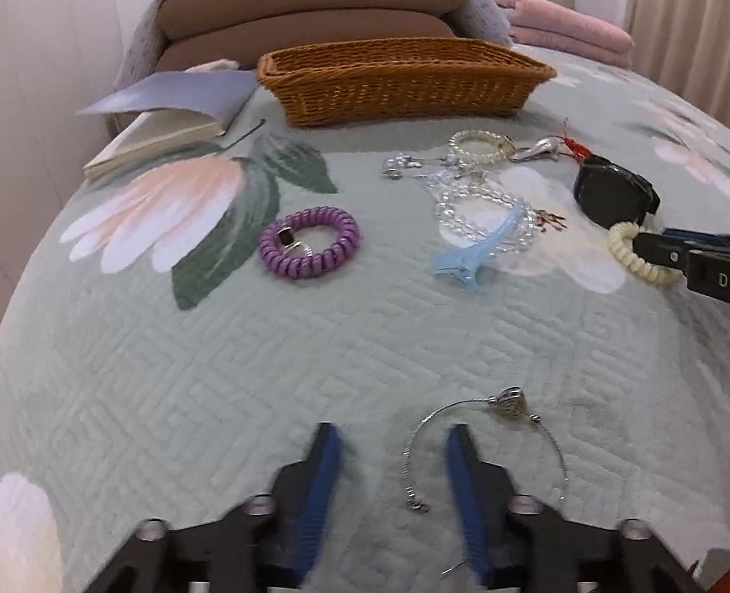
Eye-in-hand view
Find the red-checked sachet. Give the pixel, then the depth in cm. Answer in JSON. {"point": null, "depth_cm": null}
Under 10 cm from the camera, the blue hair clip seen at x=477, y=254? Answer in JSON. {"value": false}
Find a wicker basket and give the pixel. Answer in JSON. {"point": [404, 81]}
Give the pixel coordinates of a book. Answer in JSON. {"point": [162, 123]}
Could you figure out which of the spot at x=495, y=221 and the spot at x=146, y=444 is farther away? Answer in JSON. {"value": "spot at x=495, y=221"}
